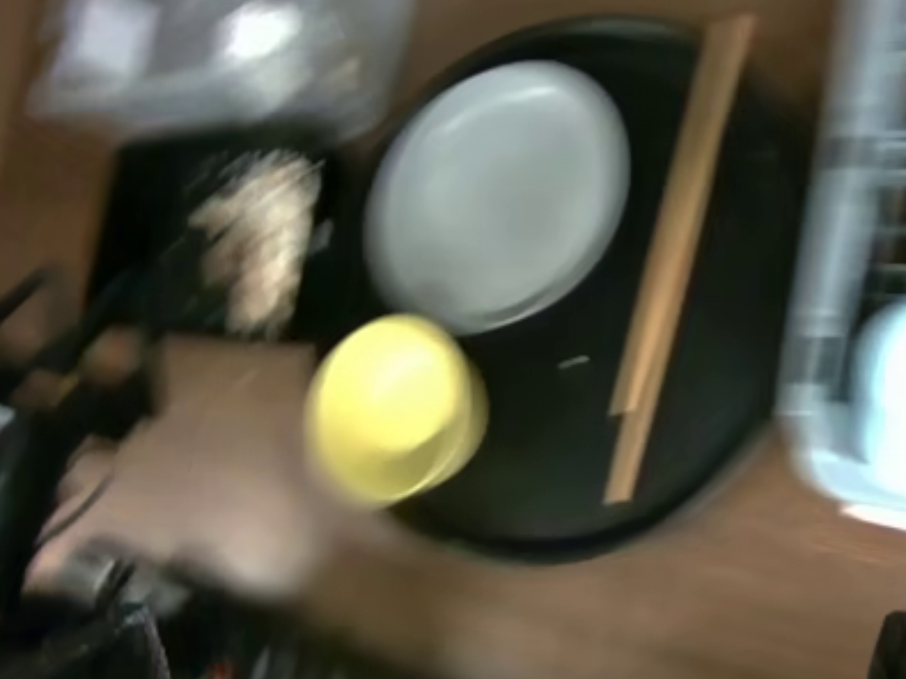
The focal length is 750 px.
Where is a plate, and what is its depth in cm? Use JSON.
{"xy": [496, 191], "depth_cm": 52.8}
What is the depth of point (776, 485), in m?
0.409
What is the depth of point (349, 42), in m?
0.563
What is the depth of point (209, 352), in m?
0.656
